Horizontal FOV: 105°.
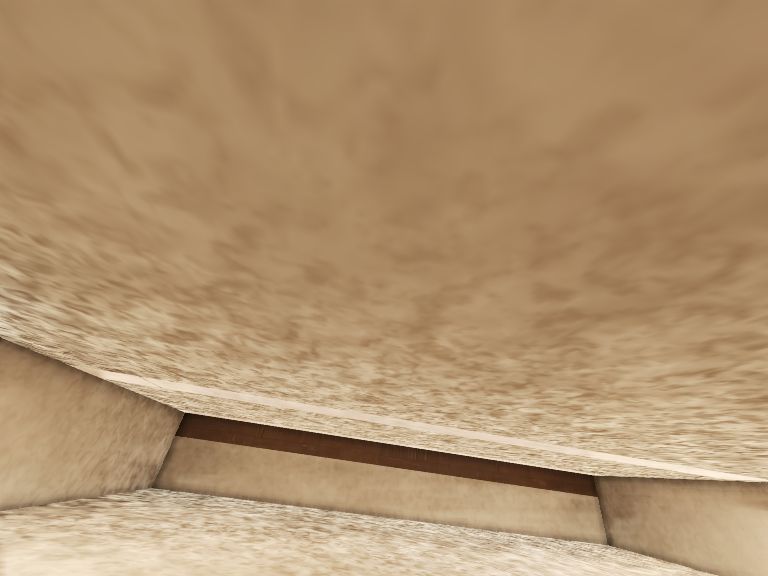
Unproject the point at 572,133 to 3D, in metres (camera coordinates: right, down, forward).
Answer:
(0.081, -0.066, 0.128)

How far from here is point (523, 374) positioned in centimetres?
39.3

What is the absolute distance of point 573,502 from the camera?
5.122ft

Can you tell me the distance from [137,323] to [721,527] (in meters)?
1.936

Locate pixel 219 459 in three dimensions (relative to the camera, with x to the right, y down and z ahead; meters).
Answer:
(-0.744, 0.776, 1.345)

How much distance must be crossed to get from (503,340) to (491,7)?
0.275m

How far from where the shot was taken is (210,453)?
134.9cm

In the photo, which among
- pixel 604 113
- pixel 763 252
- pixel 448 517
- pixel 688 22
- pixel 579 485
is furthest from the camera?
pixel 579 485

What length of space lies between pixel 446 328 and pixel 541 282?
0.359 feet

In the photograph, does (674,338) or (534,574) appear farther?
(534,574)

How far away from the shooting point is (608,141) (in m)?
0.129

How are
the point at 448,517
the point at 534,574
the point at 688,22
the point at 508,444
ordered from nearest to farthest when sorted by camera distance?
1. the point at 688,22
2. the point at 534,574
3. the point at 508,444
4. the point at 448,517

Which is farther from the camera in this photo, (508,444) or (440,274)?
(508,444)

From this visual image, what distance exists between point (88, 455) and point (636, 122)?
1.329 m

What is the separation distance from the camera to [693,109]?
0.377 feet

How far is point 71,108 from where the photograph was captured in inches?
5.76

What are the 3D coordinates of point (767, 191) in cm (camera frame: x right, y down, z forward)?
(18.0, -4.5, 13.9)

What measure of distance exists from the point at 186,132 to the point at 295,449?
156.7 cm

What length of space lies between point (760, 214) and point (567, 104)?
0.414ft

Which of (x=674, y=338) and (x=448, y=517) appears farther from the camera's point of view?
(x=448, y=517)

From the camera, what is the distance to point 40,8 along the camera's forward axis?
11.3 cm

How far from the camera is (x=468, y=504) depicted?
4.784ft

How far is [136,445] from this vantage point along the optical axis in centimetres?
108.0
